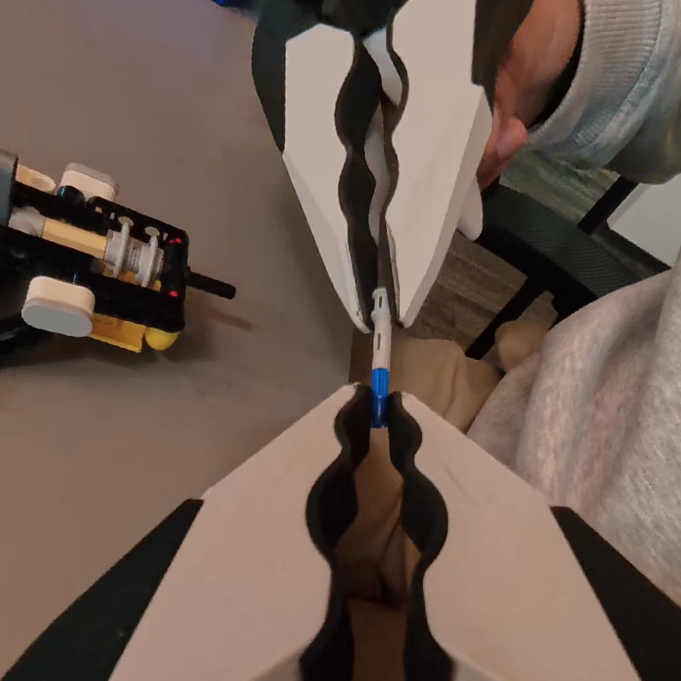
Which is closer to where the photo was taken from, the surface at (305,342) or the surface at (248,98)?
The surface at (305,342).
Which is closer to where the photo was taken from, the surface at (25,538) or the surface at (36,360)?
The surface at (25,538).
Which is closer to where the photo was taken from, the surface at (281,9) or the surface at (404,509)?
The surface at (404,509).
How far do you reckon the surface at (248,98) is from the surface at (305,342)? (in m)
0.201m.
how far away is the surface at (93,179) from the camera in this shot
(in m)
0.201m.
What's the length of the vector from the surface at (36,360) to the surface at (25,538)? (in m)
0.061m.
